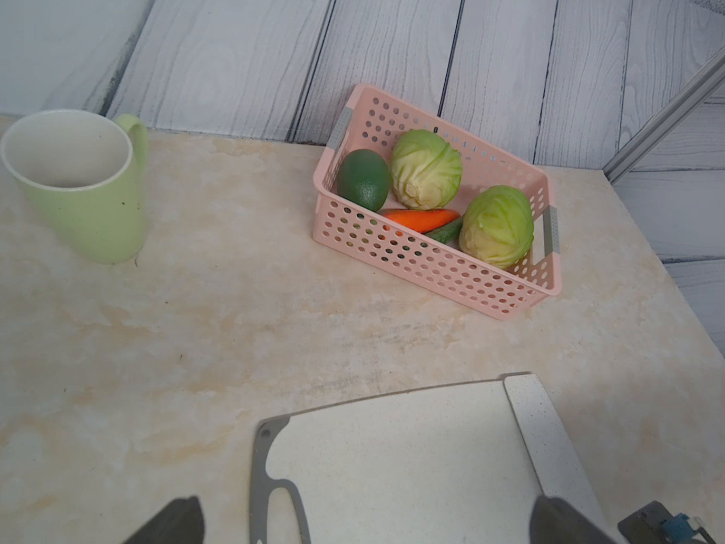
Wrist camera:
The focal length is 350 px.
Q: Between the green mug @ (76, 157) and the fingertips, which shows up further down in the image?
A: The fingertips are further down in the image.
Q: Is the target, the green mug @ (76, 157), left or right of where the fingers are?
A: Left for the green mug @ (76, 157).
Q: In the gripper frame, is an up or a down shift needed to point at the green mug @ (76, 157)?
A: Move up.
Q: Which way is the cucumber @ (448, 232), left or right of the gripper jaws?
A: Right, judging by the image.
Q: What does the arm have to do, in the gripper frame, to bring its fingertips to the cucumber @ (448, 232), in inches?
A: It's 4.8 inches right, 1.8 inches down and 15.3 inches forward.
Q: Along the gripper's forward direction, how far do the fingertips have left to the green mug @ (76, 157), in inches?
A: It's 9.8 inches.
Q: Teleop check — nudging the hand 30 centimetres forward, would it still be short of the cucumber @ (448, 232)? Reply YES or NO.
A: YES
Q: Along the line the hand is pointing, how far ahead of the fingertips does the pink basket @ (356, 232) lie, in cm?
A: 31.0 centimetres.
